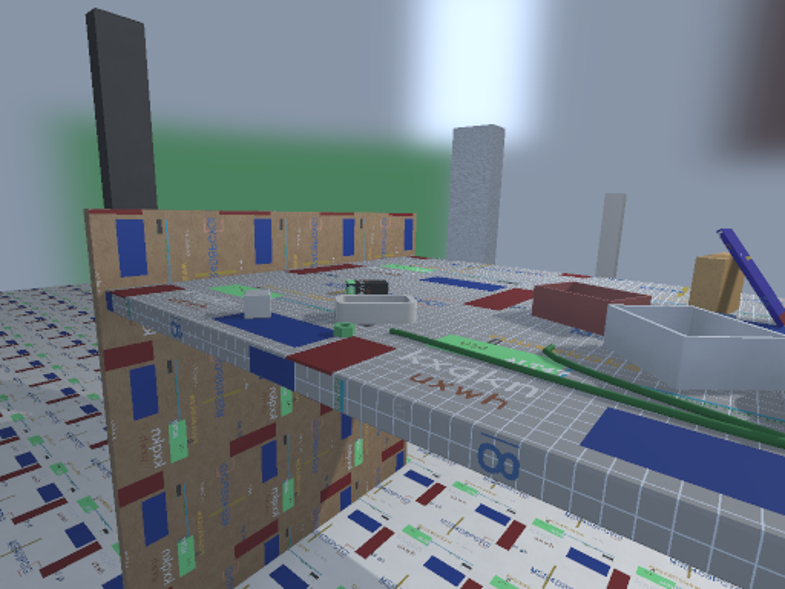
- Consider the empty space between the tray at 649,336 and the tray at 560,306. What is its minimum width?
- around 3 cm
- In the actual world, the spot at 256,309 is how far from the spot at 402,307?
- around 16 cm
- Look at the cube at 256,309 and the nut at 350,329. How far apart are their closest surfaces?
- around 9 cm
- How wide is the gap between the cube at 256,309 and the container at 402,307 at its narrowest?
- around 7 cm
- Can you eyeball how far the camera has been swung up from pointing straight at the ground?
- around 79°
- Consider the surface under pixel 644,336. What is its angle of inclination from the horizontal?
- around 90°
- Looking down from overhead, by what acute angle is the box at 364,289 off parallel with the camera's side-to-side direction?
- around 11°
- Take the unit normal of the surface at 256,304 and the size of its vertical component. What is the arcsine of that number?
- around 0°
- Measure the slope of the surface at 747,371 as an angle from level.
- around 90°
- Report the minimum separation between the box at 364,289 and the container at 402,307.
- around 11 cm
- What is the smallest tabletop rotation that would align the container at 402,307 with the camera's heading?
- around 79°
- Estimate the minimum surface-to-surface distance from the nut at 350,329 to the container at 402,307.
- around 3 cm
